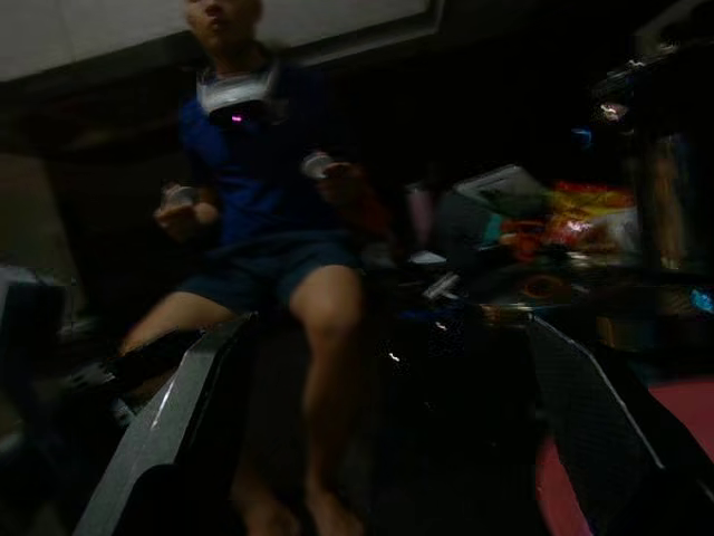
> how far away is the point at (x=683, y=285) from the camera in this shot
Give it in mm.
440
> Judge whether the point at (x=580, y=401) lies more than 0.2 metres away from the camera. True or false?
false
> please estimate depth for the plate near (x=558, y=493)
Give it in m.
0.226
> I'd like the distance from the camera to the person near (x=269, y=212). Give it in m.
1.077
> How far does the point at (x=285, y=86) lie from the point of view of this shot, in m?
1.056
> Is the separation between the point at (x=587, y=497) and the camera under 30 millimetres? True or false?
false
